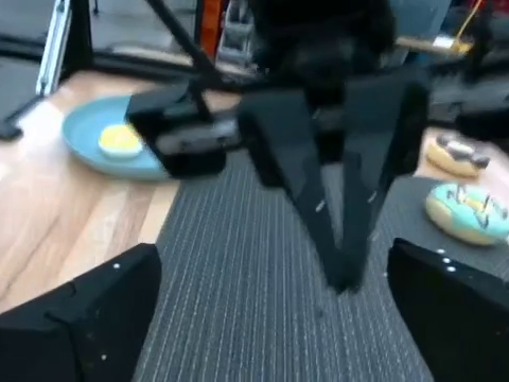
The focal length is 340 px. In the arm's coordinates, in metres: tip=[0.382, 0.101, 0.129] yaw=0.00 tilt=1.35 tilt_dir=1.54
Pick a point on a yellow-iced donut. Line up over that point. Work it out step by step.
Yellow-iced donut: at (120, 143)
Where the gripper would land: below the image
Offset right in the image ≈ -0.130 m
Offset up in the image ≈ 0.256 m
Image right, in the arm's axes = (cos(yaw), sin(yaw)) = (cos(0.00), sin(0.00)) = (1.000, 0.000)
Image up, in the arm's axes = (-sin(yaw), cos(yaw)) = (0.000, 1.000)
Move = offset right · image right + offset up · image up = -0.130 · (1.000, 0.000) + 0.256 · (0.000, 1.000) = (-0.130, 0.256) m
Target = tip + move = (0.382, 0.101) + (-0.130, 0.256) = (0.252, 0.357) m
Length of the move = √((-0.130)² + 0.256²) = 0.287 m
Lined up before the move (within 0.02 m)? 0.287 ≥ 0.02, so no
